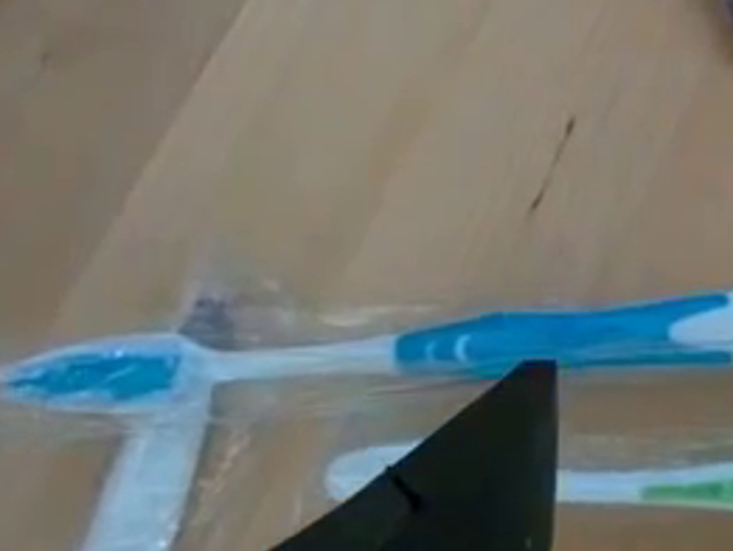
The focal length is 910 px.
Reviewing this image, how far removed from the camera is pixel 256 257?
7.38 inches

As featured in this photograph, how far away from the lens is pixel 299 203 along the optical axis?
0.188m

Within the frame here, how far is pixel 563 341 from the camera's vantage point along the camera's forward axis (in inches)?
6.35

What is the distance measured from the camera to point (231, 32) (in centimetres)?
19.9

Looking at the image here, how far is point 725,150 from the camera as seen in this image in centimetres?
17.2

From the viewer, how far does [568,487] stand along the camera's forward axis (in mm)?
151

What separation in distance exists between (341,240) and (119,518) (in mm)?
62

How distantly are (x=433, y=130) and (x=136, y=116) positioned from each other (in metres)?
0.061

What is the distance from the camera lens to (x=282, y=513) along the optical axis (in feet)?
0.561

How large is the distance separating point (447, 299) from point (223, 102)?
6.2cm

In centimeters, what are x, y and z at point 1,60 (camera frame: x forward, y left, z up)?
(20.8, 7.3, 4.5)

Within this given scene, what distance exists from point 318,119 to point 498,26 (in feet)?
0.137

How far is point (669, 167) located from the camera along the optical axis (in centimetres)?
17.4

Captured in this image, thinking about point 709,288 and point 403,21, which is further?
point 403,21

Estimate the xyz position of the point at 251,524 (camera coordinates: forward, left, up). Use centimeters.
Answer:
(17.2, 1.9, -4.4)

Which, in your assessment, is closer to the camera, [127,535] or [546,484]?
[546,484]

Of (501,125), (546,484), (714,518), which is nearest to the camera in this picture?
(546,484)

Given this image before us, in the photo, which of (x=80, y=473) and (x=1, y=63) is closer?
(x=80, y=473)

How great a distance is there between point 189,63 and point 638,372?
112 mm

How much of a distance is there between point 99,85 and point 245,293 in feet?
0.180

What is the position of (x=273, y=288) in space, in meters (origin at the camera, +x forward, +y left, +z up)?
(0.186, 0.017, -0.002)

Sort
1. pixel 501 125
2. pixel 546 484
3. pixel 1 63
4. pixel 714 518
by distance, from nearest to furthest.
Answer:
pixel 546 484 < pixel 714 518 < pixel 501 125 < pixel 1 63

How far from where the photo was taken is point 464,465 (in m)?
0.076
